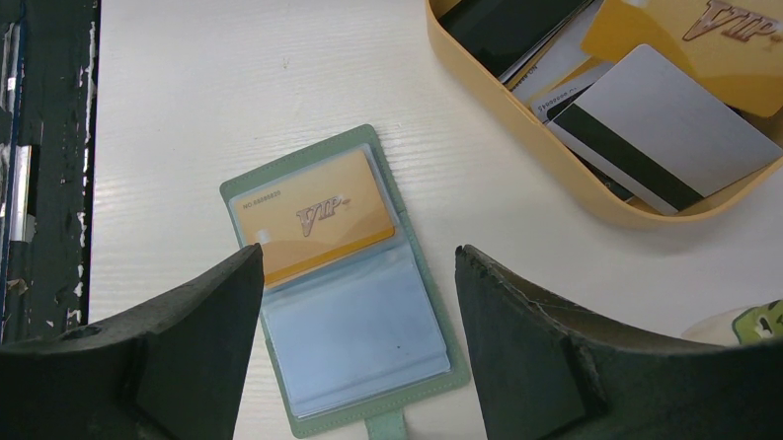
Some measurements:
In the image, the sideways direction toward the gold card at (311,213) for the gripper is left.
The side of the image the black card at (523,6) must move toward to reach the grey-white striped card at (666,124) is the right.
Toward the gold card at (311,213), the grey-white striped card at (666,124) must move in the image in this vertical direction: down.
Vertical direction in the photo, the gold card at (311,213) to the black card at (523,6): up.
